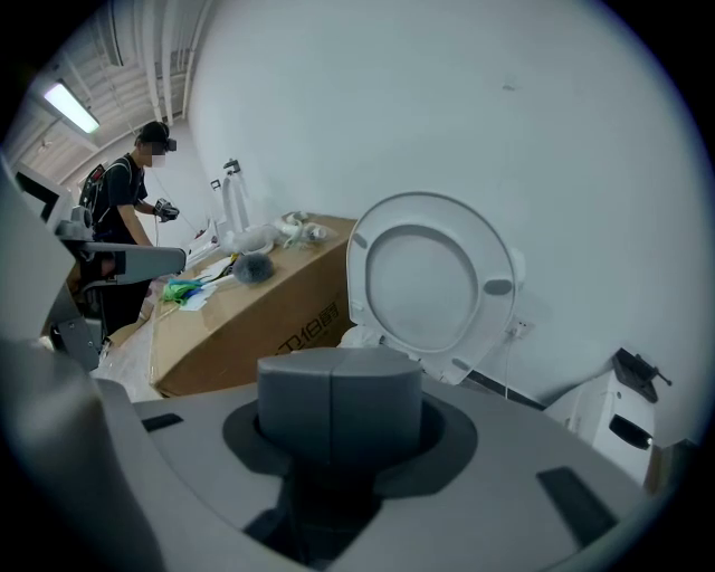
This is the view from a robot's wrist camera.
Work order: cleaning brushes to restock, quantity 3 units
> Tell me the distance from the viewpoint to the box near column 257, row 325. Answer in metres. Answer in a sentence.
The box near column 257, row 325 sits about 0.389 meters away.
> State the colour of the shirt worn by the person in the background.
The person's shirt is black.
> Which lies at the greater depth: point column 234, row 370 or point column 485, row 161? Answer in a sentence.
I'd go with point column 234, row 370.
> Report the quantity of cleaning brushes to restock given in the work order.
The work order gives a quantity of 3 units.
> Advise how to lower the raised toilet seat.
Hold the seat by its free edge and lower it slowly on its hinges so that it doesn't slam.
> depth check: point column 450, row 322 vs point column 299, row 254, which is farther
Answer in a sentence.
I think point column 299, row 254.
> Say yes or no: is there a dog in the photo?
No, there is no dog in the photo.
